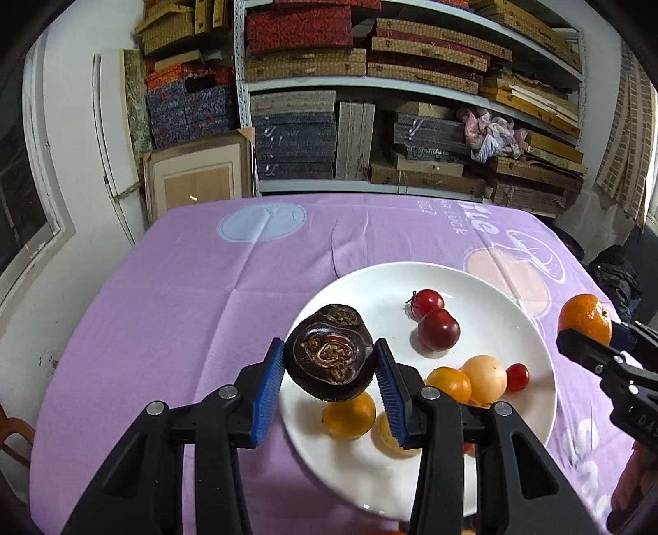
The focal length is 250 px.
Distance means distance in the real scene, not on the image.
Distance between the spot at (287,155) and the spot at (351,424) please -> Roughly 47.2 in.
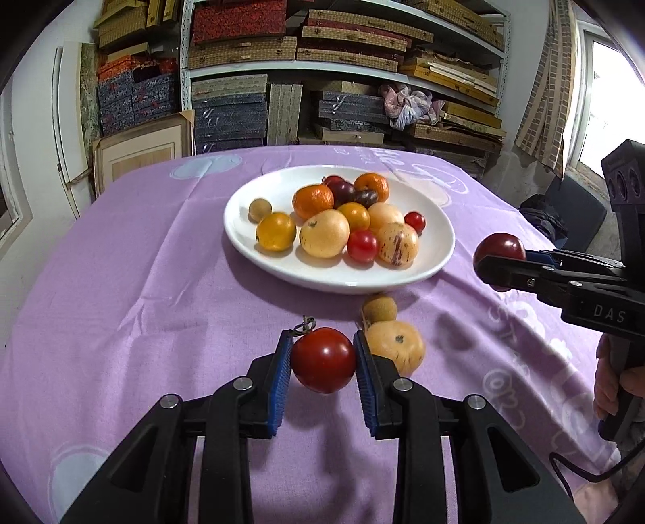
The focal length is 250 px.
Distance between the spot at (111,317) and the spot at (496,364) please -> Roughly 13.9 in.
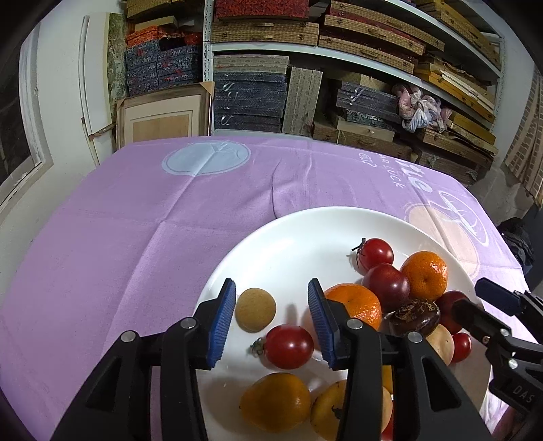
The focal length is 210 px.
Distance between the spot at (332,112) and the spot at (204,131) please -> Roughly 28.2 in.
